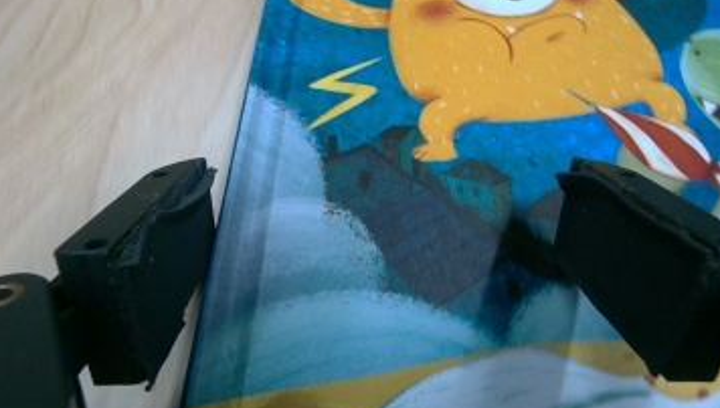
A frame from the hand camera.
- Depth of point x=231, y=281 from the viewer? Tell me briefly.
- The range from the camera to point x=231, y=281 is 9.2 centimetres.
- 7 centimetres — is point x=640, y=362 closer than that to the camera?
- no
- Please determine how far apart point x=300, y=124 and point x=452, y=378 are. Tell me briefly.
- Going straight from point x=300, y=124 to point x=452, y=378 covers 6.7 centimetres.
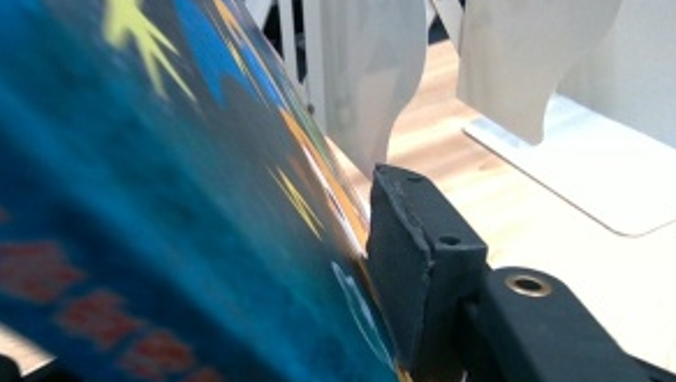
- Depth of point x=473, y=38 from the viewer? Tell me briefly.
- The range from the camera to point x=473, y=38 is 33.1 centimetres.
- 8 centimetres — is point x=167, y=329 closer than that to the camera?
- yes
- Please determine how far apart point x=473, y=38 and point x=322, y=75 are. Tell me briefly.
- Going straight from point x=473, y=38 to point x=322, y=75 covers 10.1 centimetres.
